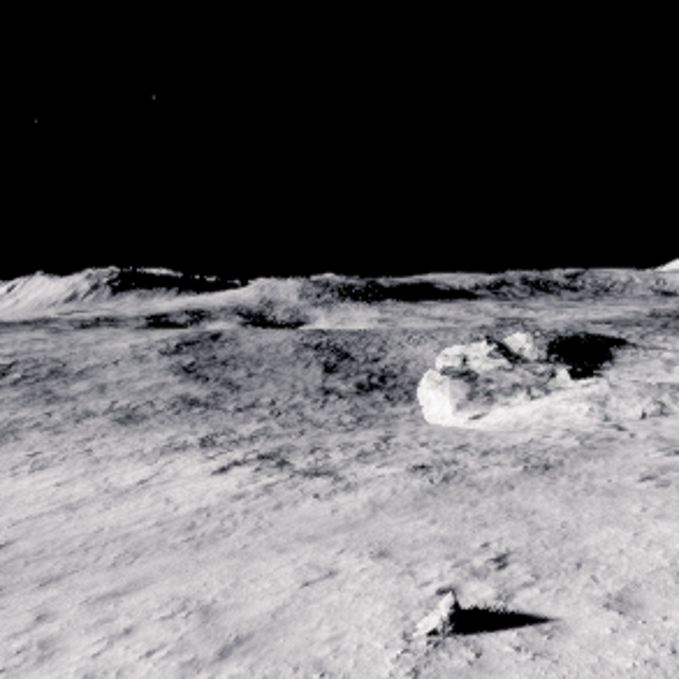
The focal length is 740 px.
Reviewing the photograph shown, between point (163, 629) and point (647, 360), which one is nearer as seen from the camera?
point (163, 629)

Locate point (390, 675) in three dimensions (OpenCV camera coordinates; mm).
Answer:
(406, 3129, 7383)

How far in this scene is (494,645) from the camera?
7.79m

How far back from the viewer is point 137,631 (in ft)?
31.8

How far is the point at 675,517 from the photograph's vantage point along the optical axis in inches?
467

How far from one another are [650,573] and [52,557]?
37.0ft

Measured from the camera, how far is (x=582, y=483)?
16.0 meters

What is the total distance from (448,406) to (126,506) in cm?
2671

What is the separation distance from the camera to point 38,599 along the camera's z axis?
39.2 feet

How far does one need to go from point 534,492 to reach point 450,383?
3139cm

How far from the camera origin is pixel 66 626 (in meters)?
10.3

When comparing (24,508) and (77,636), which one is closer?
(77,636)

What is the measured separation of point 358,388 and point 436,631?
5683cm

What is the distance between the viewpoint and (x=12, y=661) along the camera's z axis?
29.8 ft

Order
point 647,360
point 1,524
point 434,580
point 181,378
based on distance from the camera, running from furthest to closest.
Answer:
point 181,378 > point 647,360 > point 1,524 > point 434,580

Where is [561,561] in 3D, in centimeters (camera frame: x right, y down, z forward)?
(275, 283, 1036)

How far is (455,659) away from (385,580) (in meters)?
3.04

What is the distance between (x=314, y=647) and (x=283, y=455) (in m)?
22.7

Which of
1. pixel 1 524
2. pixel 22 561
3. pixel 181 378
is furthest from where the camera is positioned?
pixel 181 378

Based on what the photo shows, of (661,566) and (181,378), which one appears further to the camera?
(181,378)

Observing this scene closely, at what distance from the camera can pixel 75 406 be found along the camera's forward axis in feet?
189

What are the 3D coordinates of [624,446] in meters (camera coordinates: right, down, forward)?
(7.29, 2.75, 21.22)

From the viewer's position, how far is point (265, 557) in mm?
12866
